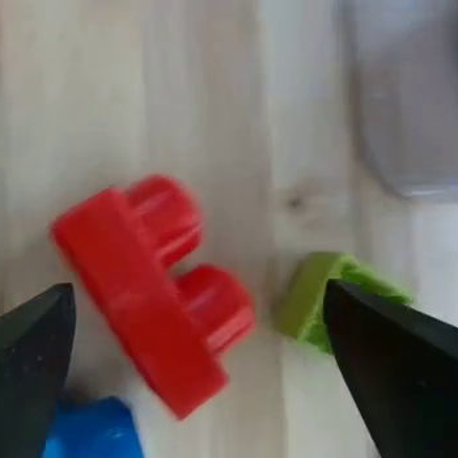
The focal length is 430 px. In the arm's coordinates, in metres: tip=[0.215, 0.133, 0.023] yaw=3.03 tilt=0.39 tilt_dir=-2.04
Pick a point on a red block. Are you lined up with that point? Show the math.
Red block: at (151, 295)
Going straight down, the gripper lands at: (199, 298)
Gap right in the picture: about -0.014 m
Gap up in the picture: about 0.002 m
Picture right, in the arm's axes = (cos(yaw), sin(yaw)) = (cos(3.03), sin(3.03)) = (-0.994, 0.111)
Picture up, in the arm's axes = (-sin(yaw), cos(yaw)) = (-0.111, -0.994)
Move = gap right * picture right + gap up * picture up = -0.014 * (-0.994, 0.111) + 0.002 * (-0.111, -0.994) = (0.014, -0.004) m
New position = tip + move = (0.215, 0.133) + (0.014, -0.004) = (0.229, 0.129) m
Distance to move = sqrt(0.014^2 + (-0.004)^2) = 0.015 m
Lined up (within 0.02 m)? 0.015 < 0.02, so yes
